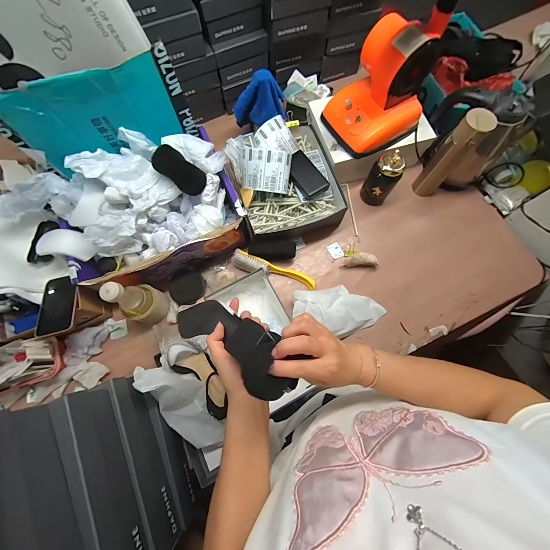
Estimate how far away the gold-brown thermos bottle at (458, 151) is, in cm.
65.0
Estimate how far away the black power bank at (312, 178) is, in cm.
69.3
